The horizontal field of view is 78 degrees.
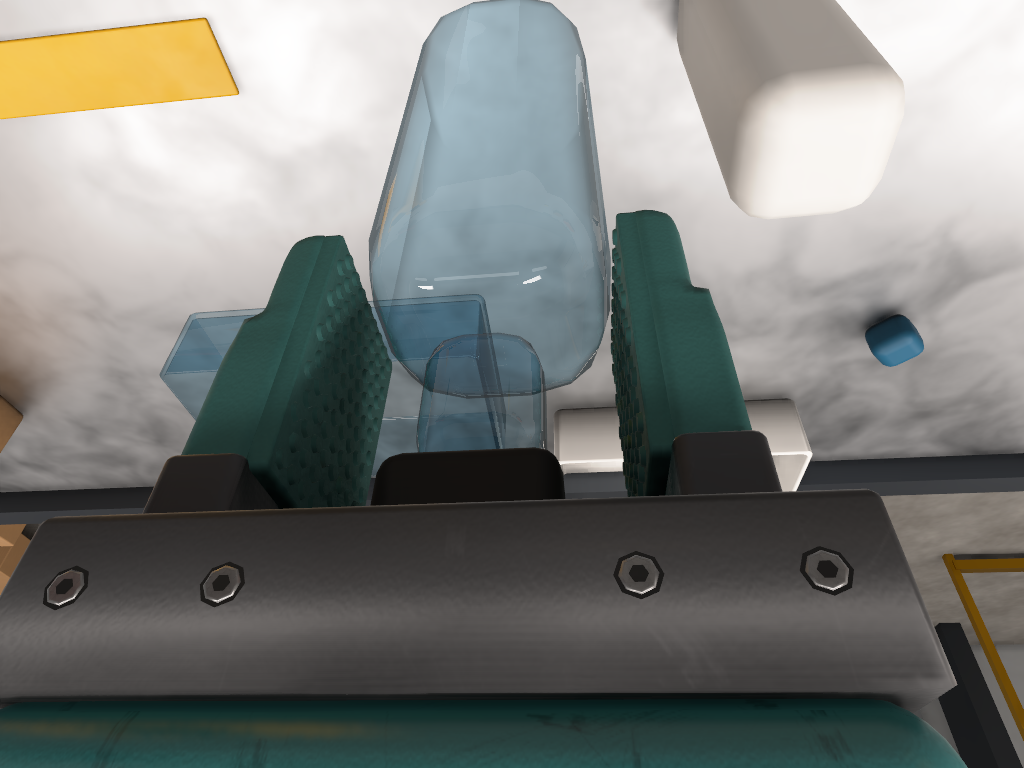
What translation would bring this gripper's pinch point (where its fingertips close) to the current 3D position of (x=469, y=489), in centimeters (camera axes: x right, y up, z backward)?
(-0.1, -3.2, 4.3)

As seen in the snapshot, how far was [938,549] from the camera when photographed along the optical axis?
2.581 m

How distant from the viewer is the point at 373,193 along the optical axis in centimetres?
38.1

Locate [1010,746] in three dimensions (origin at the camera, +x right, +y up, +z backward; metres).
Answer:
(2.245, -1.633, -2.830)

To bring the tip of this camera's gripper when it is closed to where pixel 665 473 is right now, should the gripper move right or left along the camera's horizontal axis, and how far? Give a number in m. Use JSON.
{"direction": "right", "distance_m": 0.025}

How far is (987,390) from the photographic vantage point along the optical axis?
50.6cm

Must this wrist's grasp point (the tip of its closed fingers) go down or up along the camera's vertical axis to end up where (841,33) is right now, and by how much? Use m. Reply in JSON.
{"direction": "up", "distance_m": 0.095}

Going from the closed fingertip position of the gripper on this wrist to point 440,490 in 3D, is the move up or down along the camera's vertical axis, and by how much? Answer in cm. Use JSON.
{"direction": "down", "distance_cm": 3.2}

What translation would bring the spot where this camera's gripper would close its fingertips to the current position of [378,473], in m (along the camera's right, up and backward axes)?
(-0.015, -0.031, 0.038)

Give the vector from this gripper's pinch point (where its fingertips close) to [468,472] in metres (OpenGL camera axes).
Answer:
(-0.002, -0.030, 0.041)

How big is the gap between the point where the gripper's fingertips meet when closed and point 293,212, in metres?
0.308

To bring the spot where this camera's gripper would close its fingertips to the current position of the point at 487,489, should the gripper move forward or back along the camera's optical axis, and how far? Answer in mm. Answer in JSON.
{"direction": "back", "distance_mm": 43}

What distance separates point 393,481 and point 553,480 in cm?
2.3

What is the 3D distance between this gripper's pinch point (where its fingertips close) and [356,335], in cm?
2.8

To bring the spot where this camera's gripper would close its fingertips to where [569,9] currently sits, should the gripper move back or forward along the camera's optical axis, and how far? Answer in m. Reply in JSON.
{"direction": "forward", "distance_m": 0.171}

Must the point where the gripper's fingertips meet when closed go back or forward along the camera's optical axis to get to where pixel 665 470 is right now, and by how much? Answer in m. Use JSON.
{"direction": "back", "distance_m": 0.047}

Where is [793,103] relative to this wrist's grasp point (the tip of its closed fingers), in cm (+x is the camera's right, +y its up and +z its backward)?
(8.8, 6.6, -5.7)

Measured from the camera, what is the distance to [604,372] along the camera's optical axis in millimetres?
501
